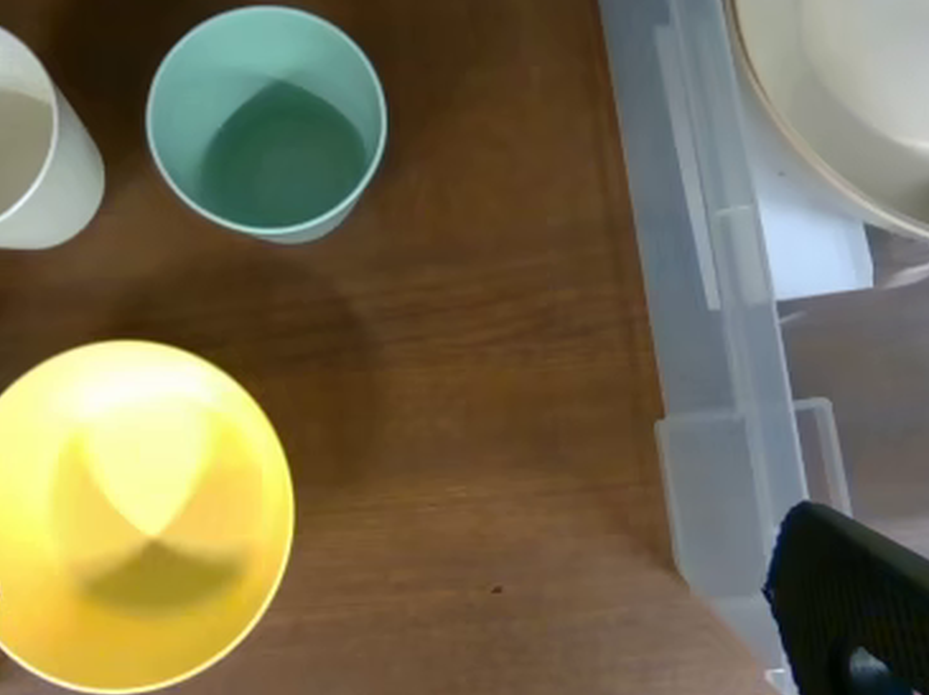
If you use the glossy yellow bowl @ <120, 477> as a reference, is the mint cup @ <268, 95> on the left or the right in the photo?
Answer:
right
Up or down in the image: which way must the mint cup @ <268, 95> move to reach the glossy yellow bowl @ <120, 477>?
Answer:
down
